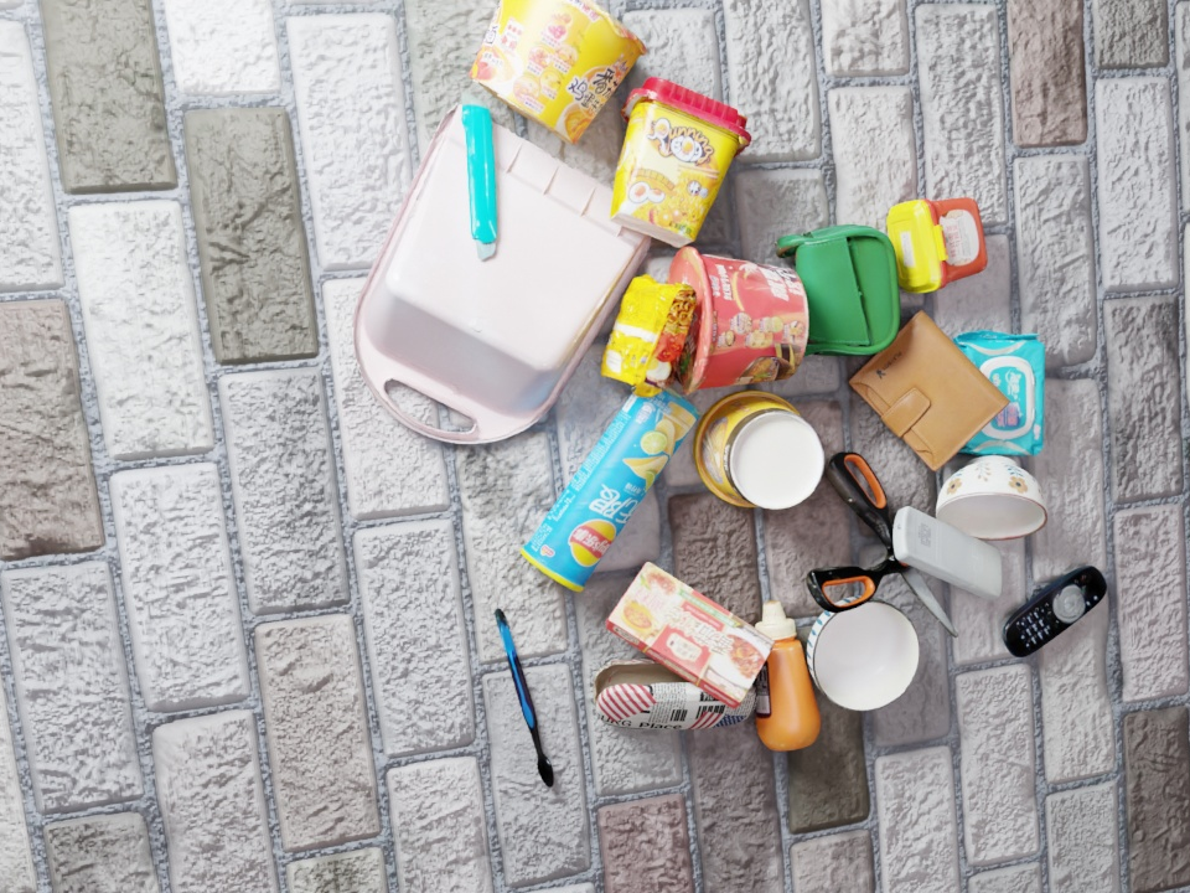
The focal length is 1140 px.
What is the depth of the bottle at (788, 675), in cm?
116.7
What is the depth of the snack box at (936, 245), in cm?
114.9
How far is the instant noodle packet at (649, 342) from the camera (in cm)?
106.1
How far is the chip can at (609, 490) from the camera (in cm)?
109.7
